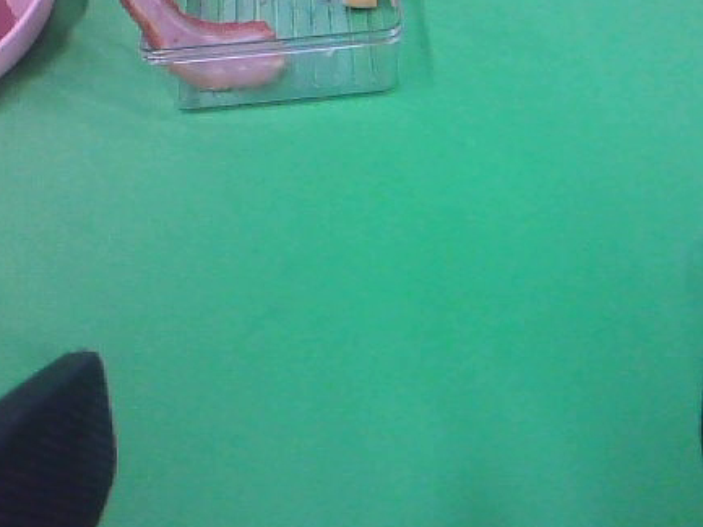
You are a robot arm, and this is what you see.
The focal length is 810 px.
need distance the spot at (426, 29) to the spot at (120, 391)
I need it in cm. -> 25.5
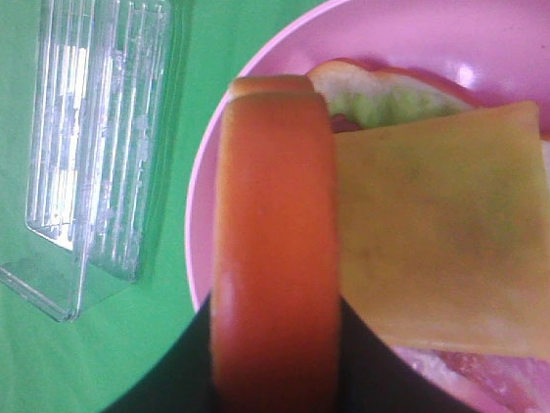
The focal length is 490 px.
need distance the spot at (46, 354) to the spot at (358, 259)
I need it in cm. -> 28.5
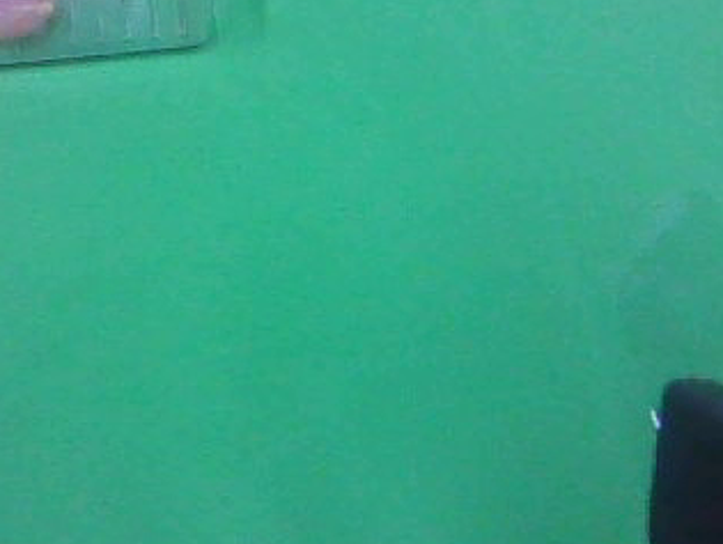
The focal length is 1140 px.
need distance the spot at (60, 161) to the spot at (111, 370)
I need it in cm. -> 8.6
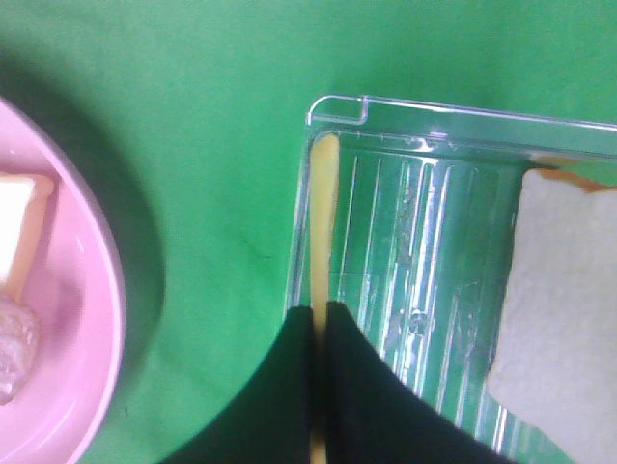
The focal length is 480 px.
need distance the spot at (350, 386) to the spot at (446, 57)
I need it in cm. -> 17.9
